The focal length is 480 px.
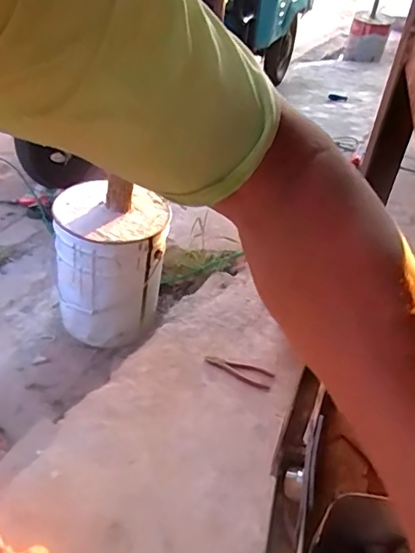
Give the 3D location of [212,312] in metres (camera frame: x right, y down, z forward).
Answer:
(0.012, 0.093, 1.254)

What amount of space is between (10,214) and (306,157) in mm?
1790

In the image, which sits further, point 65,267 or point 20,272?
point 20,272

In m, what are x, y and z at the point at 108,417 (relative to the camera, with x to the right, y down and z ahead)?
(-0.203, 0.290, 0.980)

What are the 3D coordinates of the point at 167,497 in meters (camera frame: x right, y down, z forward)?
(-0.074, 0.403, 0.872)

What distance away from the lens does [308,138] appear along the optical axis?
0.891ft

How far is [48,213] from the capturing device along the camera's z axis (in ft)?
6.100

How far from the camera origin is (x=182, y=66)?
0.219 metres

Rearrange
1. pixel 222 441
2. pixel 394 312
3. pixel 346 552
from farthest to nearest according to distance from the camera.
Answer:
pixel 222 441 > pixel 346 552 > pixel 394 312

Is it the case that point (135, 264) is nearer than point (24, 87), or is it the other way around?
point (24, 87)

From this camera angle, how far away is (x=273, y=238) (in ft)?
0.935

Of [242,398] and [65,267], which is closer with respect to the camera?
[242,398]

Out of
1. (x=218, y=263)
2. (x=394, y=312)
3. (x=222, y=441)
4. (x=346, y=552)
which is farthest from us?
(x=218, y=263)

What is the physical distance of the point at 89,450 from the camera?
3.027ft

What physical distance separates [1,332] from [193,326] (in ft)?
1.947

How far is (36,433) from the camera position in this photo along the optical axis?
977mm

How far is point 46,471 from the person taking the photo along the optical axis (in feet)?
2.902

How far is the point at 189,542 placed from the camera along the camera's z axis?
0.809 m

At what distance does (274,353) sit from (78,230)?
0.550 m

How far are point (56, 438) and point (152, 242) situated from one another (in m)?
0.493

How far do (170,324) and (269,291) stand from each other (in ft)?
3.035

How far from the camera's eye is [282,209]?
10.73 inches
